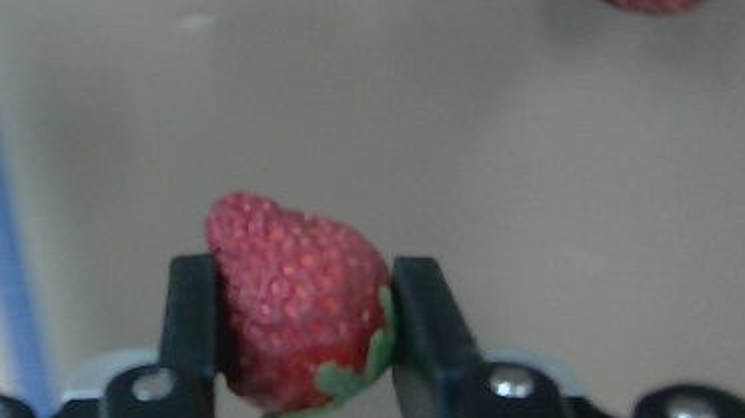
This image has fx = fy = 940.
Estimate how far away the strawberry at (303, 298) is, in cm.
14.9
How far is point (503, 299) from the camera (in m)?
0.21
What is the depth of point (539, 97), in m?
0.19
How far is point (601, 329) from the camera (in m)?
0.21
